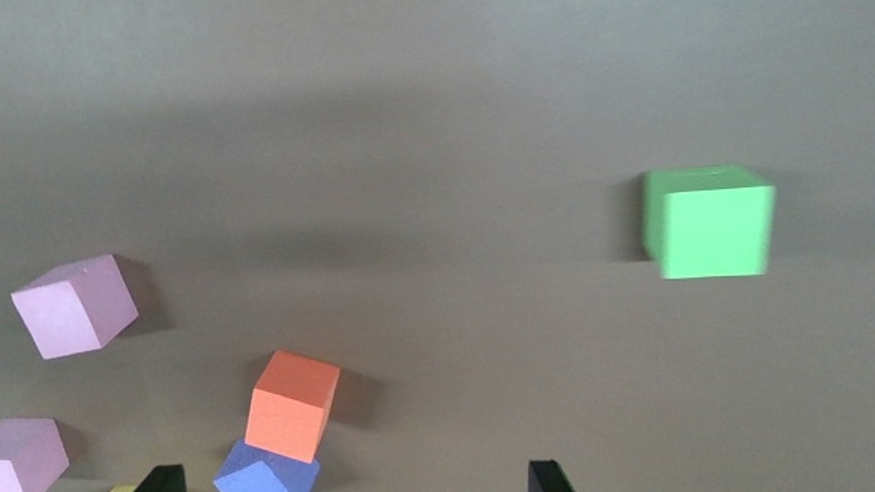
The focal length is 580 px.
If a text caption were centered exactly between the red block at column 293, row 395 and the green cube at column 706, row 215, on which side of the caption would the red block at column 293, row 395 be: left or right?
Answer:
left
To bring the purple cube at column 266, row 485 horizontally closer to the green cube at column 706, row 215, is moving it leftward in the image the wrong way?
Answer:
yes
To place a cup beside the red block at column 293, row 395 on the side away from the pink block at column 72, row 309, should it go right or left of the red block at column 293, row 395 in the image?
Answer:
right
